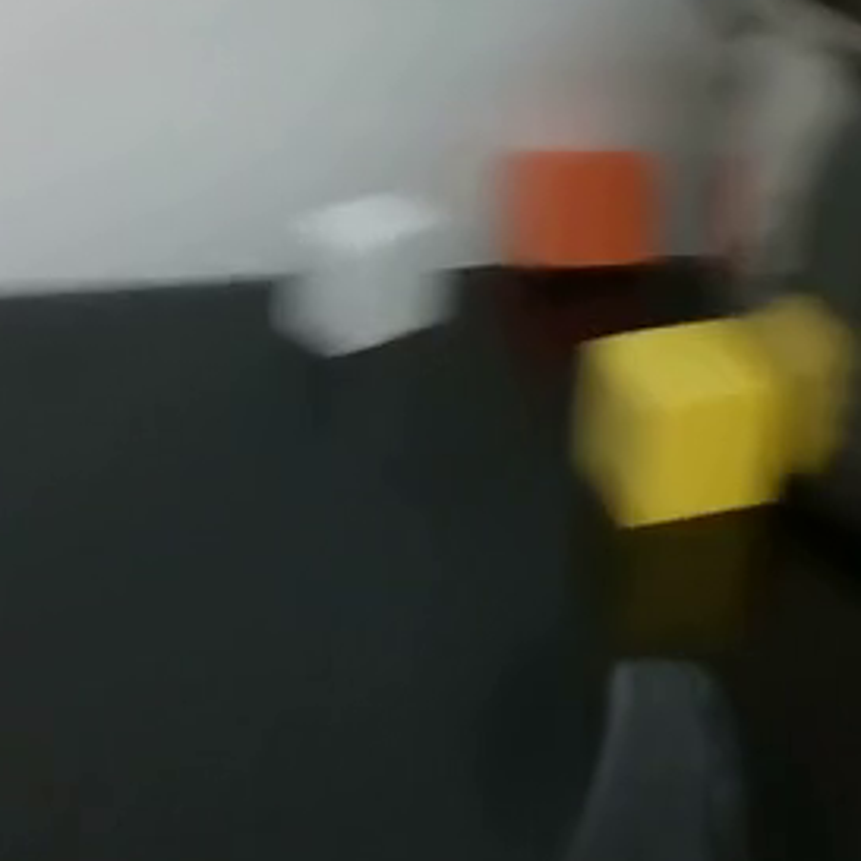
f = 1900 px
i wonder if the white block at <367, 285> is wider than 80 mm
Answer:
no
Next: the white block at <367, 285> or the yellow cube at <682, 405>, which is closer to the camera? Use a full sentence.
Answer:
In this photo, of the white block at <367, 285> and the yellow cube at <682, 405>, the one closer to the camera is the yellow cube.
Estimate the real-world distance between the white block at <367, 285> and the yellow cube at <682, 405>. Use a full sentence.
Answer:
distance from the white block at <367, 285> to the yellow cube at <682, 405> is roughly 12.3 cm
